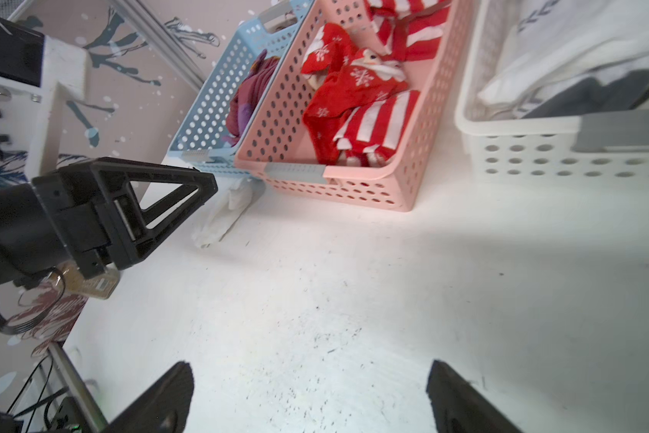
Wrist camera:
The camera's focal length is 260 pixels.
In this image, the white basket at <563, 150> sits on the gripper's right.
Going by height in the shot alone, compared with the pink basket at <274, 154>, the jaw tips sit lower.
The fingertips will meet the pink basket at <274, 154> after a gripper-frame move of 5.0 centimeters to the left, 1.2 centimeters up and 30.5 centimeters forward.
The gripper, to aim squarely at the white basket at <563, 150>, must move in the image up.
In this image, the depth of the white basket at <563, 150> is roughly 16.9 centimeters.
